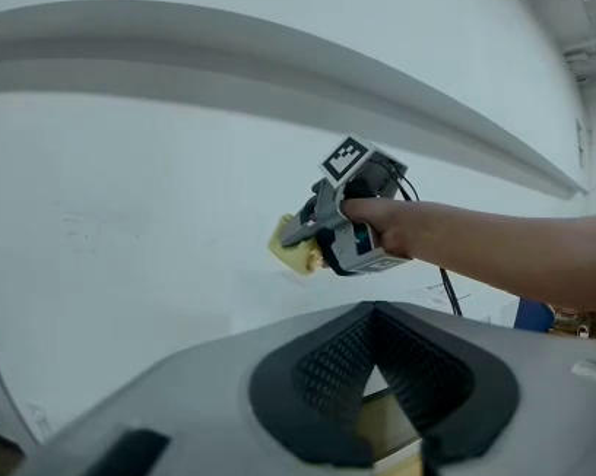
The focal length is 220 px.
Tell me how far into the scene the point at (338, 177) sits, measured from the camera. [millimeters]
239 mm
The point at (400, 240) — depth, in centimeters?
21.2 cm
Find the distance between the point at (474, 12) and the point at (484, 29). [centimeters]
9.5 cm
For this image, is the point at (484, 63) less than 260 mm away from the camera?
no
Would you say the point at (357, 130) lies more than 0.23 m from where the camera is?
yes
